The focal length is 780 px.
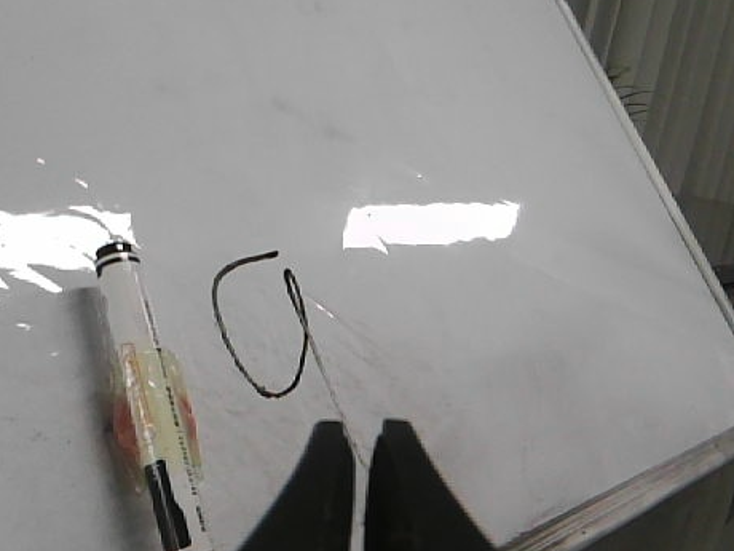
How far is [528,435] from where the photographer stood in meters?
0.43

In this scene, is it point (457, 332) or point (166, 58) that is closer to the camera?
point (166, 58)

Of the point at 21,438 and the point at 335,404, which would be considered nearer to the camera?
the point at 21,438

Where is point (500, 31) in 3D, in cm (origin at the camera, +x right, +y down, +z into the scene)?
(11.0, -20.2, 64.7)

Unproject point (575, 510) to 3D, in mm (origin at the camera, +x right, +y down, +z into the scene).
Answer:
(112, 126, 431)

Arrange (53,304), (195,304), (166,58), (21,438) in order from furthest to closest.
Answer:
1. (166,58)
2. (195,304)
3. (53,304)
4. (21,438)

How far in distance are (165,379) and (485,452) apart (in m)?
0.19

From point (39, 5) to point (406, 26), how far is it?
0.910 feet

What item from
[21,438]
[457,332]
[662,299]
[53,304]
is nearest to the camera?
[21,438]

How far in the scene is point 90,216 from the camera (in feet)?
0.99

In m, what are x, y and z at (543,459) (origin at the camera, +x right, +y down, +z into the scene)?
(0.095, 0.099, 0.430)

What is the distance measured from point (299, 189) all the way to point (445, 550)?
1.043 ft

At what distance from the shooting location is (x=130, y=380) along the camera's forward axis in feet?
0.85

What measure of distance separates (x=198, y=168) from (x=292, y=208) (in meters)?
0.05

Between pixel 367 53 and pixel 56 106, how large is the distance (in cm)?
22.9

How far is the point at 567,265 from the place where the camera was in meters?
0.54

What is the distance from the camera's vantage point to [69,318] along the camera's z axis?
0.28 meters

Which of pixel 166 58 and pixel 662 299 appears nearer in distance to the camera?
pixel 166 58

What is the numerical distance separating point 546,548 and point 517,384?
8.7 cm

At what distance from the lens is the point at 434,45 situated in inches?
22.05

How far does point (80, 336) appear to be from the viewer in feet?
0.91

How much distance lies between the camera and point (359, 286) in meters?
0.38

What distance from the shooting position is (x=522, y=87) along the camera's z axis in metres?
0.63
